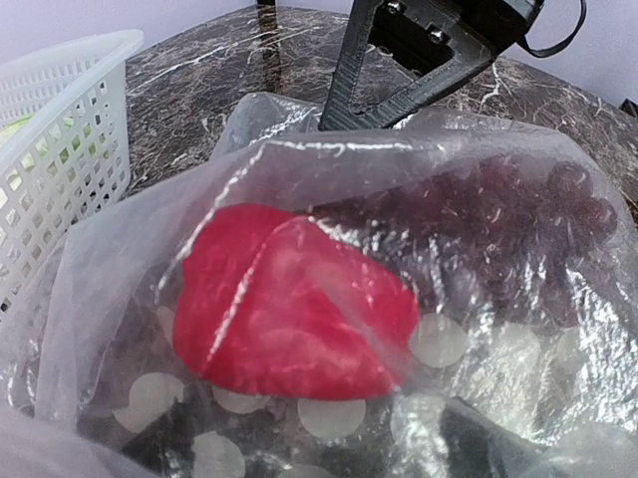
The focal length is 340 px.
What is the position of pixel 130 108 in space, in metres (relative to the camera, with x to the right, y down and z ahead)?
(-0.191, -0.140, 0.310)

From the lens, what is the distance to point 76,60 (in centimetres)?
17.9

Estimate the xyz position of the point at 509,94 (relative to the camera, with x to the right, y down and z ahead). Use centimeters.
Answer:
(22.3, -16.3, 31.3)

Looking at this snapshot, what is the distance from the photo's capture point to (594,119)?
29.5 cm

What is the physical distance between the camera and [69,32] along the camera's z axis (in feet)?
1.116

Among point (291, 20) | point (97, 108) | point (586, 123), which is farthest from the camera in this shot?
point (291, 20)

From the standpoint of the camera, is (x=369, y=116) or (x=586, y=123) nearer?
(x=369, y=116)

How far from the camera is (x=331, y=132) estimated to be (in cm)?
13.2

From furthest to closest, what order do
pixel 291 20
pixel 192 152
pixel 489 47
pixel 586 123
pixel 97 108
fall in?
pixel 291 20 → pixel 586 123 → pixel 192 152 → pixel 97 108 → pixel 489 47

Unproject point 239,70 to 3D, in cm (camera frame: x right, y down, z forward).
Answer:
(-7.9, -19.0, 34.5)

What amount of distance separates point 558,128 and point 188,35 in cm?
53.2

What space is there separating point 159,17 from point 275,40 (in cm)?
23.9

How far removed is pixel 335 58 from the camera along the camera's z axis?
14.06 inches

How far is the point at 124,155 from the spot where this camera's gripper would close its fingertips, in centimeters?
19.9

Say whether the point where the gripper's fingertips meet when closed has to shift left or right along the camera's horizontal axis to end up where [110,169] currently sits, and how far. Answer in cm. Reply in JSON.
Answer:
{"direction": "left", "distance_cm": 12.9}

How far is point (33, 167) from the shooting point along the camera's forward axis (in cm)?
11.3

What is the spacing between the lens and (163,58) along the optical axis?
1.299 feet

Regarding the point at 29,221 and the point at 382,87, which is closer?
the point at 29,221

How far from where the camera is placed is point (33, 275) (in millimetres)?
135

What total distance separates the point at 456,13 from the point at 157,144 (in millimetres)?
243

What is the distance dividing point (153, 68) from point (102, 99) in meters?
0.289

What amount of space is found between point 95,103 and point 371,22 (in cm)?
14.0

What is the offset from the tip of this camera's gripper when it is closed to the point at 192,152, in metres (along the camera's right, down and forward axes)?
(-0.094, -0.122, 0.158)

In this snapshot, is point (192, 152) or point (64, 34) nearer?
point (192, 152)

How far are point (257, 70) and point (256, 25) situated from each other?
7.62 inches

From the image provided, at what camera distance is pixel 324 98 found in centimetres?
29.6
